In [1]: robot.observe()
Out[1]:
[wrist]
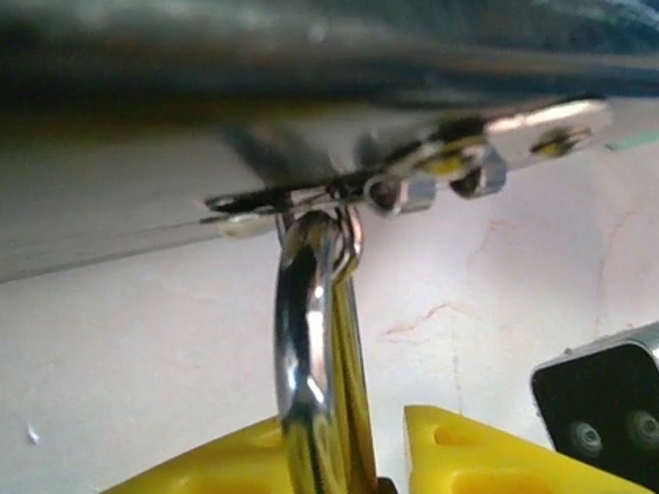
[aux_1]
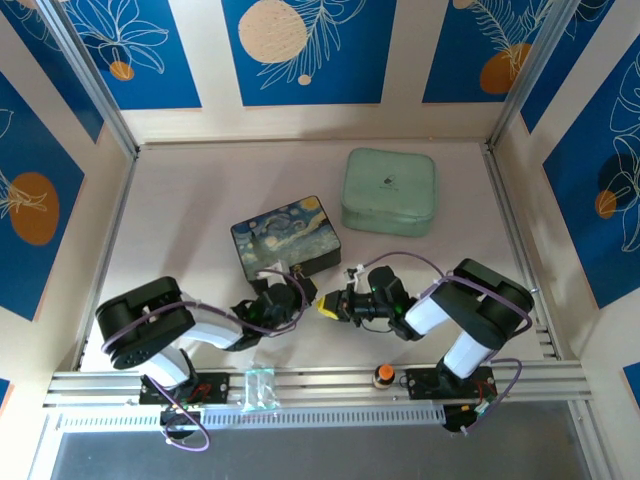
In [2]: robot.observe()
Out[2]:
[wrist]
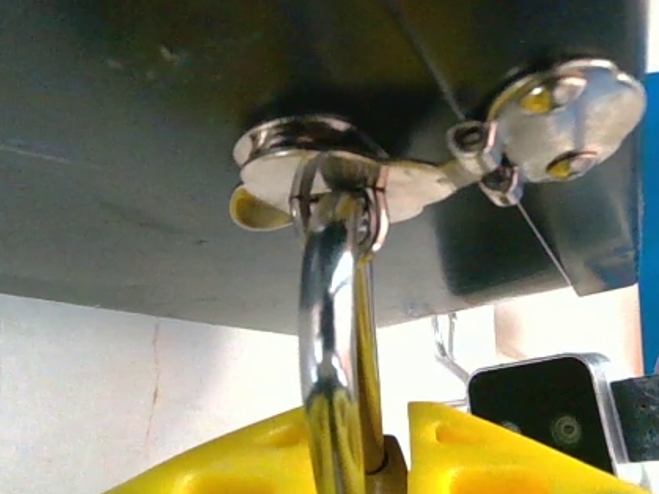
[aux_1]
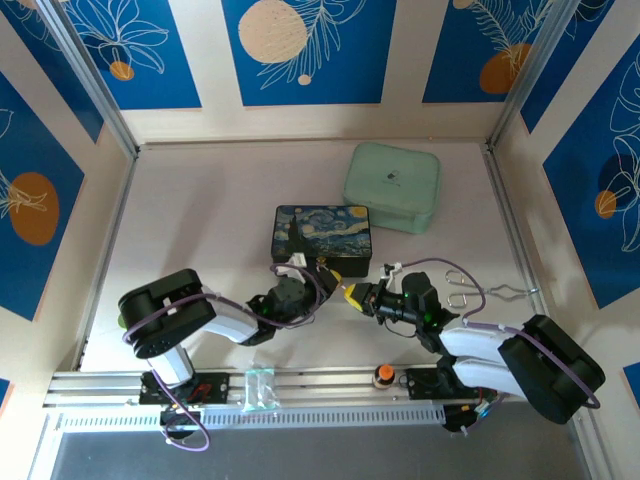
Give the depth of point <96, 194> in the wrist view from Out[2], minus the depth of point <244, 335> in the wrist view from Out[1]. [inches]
-2.3 inches

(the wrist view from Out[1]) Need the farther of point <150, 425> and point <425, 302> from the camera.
Point <425, 302>

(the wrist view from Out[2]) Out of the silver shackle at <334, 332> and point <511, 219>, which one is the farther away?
Point <511, 219>

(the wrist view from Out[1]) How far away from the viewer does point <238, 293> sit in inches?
5.5 inches

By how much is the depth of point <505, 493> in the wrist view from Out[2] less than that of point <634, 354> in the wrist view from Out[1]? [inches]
2.9 inches

